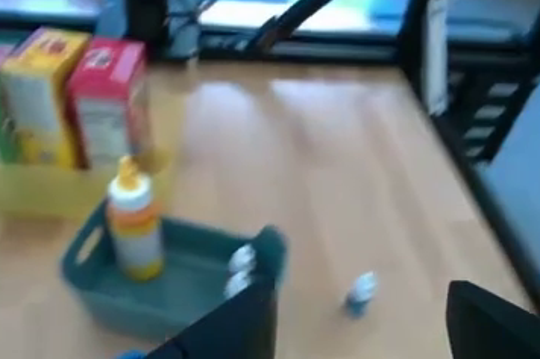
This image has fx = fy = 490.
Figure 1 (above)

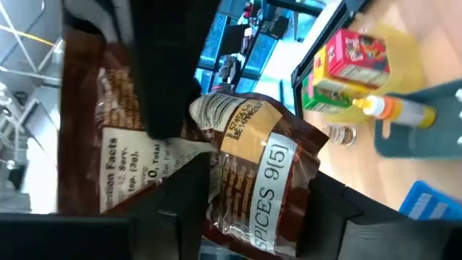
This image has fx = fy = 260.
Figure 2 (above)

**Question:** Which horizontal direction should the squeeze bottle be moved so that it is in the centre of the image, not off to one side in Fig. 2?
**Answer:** Left

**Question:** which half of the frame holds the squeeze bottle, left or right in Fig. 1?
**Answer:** Left

